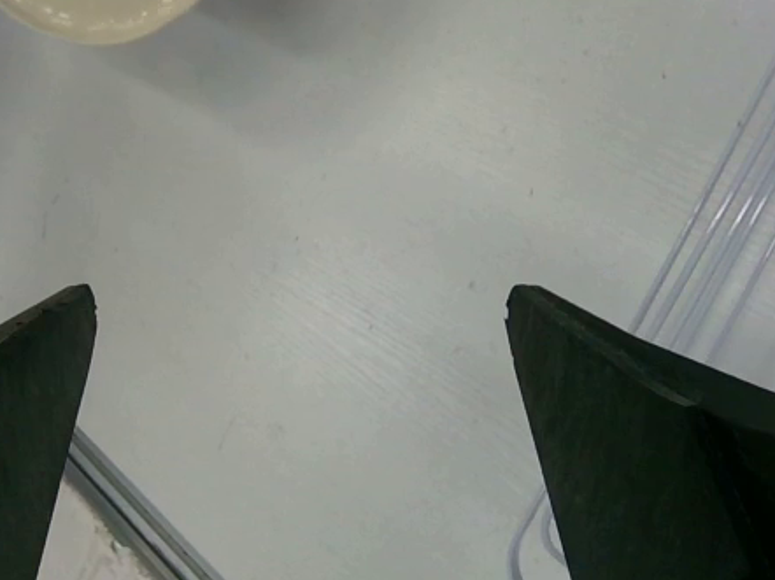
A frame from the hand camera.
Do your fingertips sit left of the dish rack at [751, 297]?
Yes

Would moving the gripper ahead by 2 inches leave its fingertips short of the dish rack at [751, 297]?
Yes

